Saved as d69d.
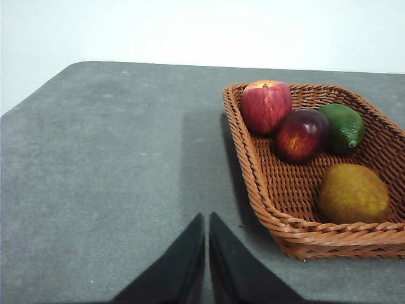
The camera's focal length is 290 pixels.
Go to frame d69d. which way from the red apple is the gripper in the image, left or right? left
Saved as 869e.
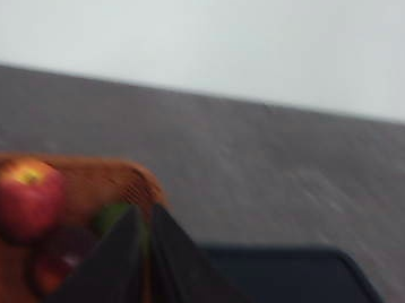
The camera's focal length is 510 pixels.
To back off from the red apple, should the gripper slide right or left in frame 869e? right
